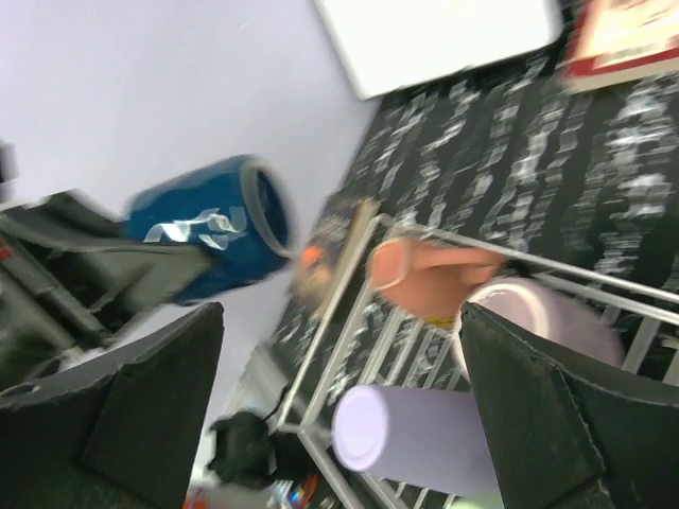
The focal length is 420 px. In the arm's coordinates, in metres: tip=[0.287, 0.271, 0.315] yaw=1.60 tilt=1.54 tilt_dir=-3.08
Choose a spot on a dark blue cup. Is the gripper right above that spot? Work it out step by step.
Dark blue cup: pixel (225, 207)
Spot straight below the gripper: (665, 442)
Offset right in the picture ≈ -0.076 m
Offset up in the picture ≈ 0.097 m
Picture right, in the arm's axes = (cos(yaw), sin(yaw)) = (cos(1.60), sin(1.60)) = (-0.029, 1.000)
Picture up, in the arm's axes = (-sin(yaw), cos(yaw)) = (-1.000, -0.029)
Move = offset right * picture right + offset up * picture up = -0.076 * (-0.029, 1.000) + 0.097 * (-1.000, -0.029) = (-0.095, -0.079) m
Goal = tip + move = (0.287, 0.271) + (-0.095, -0.079) = (0.192, 0.192) m
Distance to move = sqrt((-0.095)^2 + (-0.079)^2) = 0.124 m
Lined up (within 0.02 m)? 0.124 >= 0.02, so no
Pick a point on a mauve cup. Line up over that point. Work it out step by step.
Mauve cup: pixel (418, 437)
Spot straight below the gripper: (665, 442)
Offset right in the picture ≈ -0.104 m
Offset up in the picture ≈ 0.002 m
Picture right, in the arm's axes = (cos(yaw), sin(yaw)) = (cos(1.60), sin(1.60)) = (-0.029, 1.000)
Picture up, in the arm's axes = (-sin(yaw), cos(yaw)) = (-1.000, -0.029)
Move = offset right * picture right + offset up * picture up = -0.104 * (-0.029, 1.000) + 0.002 * (-1.000, -0.029) = (0.001, -0.104) m
Goal = tip + move = (0.287, 0.271) + (0.001, -0.104) = (0.288, 0.167) m
Distance to move = sqrt(0.001^2 + (-0.104)^2) = 0.104 m
Lined up to begin with (within 0.02 m)? 0.104 >= 0.02, so no
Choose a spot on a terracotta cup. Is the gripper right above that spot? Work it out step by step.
Terracotta cup: pixel (428, 280)
Spot straight below the gripper: (665, 442)
Offset right in the picture ≈ -0.087 m
Offset up in the picture ≈ 0.134 m
Picture right, in the arm's axes = (cos(yaw), sin(yaw)) = (cos(1.60), sin(1.60)) = (-0.029, 1.000)
Picture up, in the arm's axes = (-sin(yaw), cos(yaw)) = (-1.000, -0.029)
Move = offset right * picture right + offset up * picture up = -0.087 * (-0.029, 1.000) + 0.134 * (-1.000, -0.029) = (-0.131, -0.091) m
Goal = tip + move = (0.287, 0.271) + (-0.131, -0.091) = (0.156, 0.180) m
Distance to move = sqrt((-0.131)^2 + (-0.091)^2) = 0.160 m
Lined up (within 0.02 m)? 0.160 >= 0.02, so no
